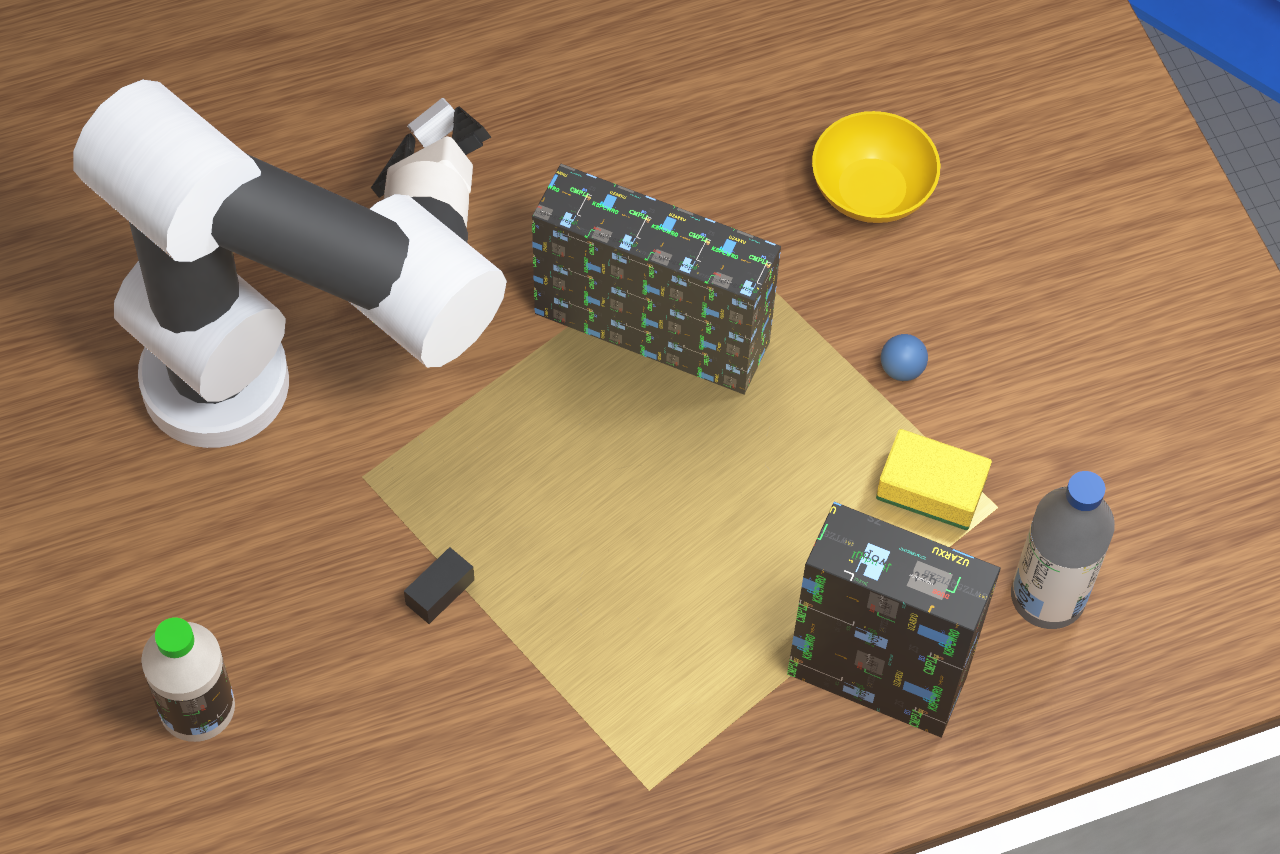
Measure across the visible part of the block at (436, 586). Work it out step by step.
Actual size: about 6.3 cm
Edge pixels: (413, 610), (464, 559)
Apparent size = sqrt((464 - 413)^2 + (610 - 559)^2) = 72 px
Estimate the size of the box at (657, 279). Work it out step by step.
Actual size: about 22.8 cm
Edge pixels: (532, 231), (771, 323)
Apparent size = sqrt((771 - 532)^2 + (323 - 231)^2) = 256 px
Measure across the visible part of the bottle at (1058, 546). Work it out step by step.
Actual size: about 6.5 cm
Edge pixels: (1027, 536), (1102, 562)
Apparent size = sqrt((1102 - 1027)^2 + (562 - 536)^2) = 79 px
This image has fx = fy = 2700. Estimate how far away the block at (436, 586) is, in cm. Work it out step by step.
Distance = focal length * actual size / apparent size = 2700 * 6.3 / 72 = 236.2 cm
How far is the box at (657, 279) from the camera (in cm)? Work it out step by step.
Distance = focal length * actual size / apparent size = 2700 * 22.8 / 256 = 240.5 cm
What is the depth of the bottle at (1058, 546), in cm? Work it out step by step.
Distance = focal length * actual size / apparent size = 2700 * 6.5 / 79 = 222.2 cm
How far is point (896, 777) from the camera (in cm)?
227.2
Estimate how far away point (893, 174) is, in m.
2.56
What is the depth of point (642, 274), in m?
2.34
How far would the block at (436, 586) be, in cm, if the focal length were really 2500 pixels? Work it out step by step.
Distance = focal length * actual size / apparent size = 2500 * 6.3 / 72 = 218.8 cm
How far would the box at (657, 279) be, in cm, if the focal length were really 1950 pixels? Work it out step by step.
Distance = focal length * actual size / apparent size = 1950 * 22.8 / 256 = 173.7 cm
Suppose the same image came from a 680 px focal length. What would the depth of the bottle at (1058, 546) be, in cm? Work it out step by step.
Distance = focal length * actual size / apparent size = 680 * 6.5 / 79 = 55.9 cm
